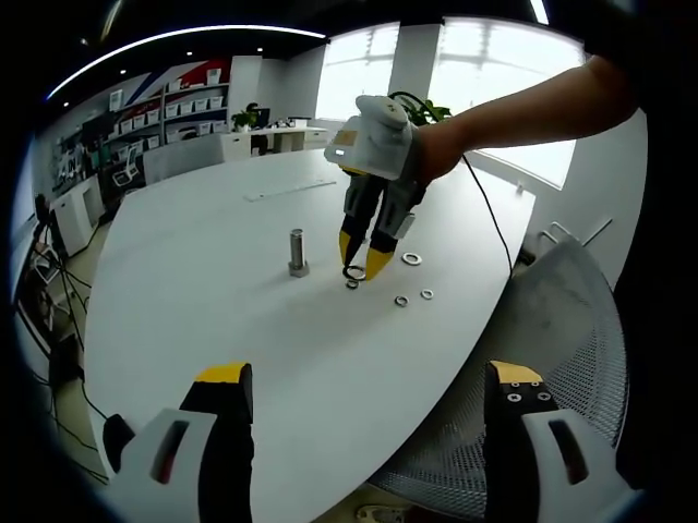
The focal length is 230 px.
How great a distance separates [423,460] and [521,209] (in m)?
1.188

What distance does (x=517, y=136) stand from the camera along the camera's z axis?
0.633 ft

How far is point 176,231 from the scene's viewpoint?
1.231 ft

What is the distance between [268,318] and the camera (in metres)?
0.253

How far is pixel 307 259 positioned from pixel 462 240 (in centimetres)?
35.6

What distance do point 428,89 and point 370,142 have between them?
3.091m

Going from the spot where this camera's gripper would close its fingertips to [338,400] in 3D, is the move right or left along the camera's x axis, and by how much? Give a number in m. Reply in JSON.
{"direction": "left", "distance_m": 0.024}

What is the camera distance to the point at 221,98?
2.773m

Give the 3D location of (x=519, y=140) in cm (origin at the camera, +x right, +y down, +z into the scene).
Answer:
(18.8, -15.2, 19.6)

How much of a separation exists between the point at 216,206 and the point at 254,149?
9.094 feet

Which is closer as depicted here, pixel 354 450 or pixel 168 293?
pixel 354 450

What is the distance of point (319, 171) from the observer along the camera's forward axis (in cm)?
82.2

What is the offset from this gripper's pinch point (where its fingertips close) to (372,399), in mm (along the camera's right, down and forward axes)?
(7, 65, 78)

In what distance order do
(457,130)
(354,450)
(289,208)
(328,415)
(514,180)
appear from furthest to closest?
(514,180) > (289,208) > (457,130) > (328,415) > (354,450)

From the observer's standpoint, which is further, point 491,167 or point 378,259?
point 491,167

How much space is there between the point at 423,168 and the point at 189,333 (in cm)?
32.2

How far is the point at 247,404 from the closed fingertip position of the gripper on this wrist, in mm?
65

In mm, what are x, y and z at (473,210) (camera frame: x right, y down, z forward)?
(386, -195, 711)

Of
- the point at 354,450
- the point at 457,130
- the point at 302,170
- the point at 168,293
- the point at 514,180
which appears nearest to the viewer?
the point at 354,450

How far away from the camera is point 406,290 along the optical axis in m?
0.328

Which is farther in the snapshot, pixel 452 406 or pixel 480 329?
pixel 480 329

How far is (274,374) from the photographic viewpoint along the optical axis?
7.80 inches

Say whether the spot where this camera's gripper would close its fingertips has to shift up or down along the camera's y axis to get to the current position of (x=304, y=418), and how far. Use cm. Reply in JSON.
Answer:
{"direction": "down", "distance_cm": 7.4}

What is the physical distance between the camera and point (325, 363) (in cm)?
21.9

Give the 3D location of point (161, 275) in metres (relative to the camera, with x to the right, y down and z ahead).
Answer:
(-0.320, 0.012, 0.270)

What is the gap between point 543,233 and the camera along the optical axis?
1.132 metres

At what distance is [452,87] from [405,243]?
2.849m
